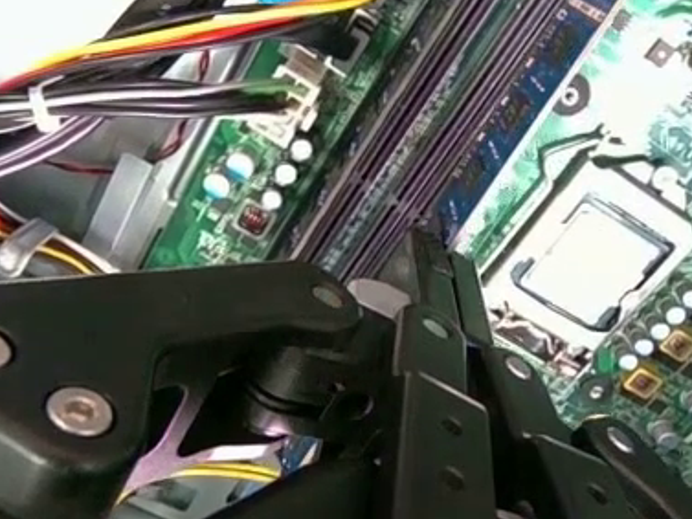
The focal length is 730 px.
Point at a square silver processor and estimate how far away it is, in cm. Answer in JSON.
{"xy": [602, 241], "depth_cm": 22.3}
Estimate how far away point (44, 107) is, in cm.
15.2
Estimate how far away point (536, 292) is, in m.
0.23
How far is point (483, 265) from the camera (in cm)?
23.0
